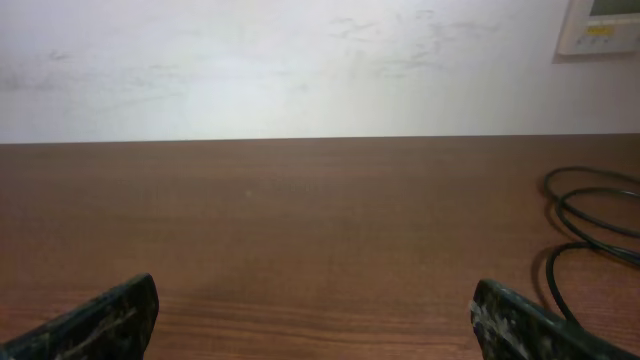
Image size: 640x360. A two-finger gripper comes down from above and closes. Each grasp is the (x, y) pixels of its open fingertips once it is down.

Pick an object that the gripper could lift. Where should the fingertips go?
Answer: [[529, 272], [564, 281]]

